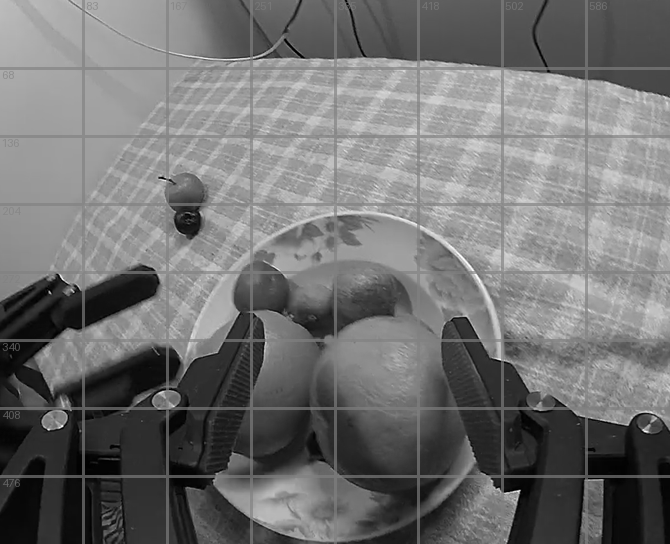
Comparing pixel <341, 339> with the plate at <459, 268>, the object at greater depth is the plate at <459, 268>.
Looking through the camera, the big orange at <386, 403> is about 12.6 cm away.
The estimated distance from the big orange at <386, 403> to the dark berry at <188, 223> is 25.5 cm.
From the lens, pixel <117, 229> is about 39.1 cm away.
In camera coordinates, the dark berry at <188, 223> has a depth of 32.1 cm.
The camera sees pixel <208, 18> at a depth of 50.4 cm.
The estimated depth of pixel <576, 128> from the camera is 21.7 cm.
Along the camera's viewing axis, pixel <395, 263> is 21.5 cm out.
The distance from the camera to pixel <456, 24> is 39.5 cm.
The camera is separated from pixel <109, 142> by 46.4 cm.
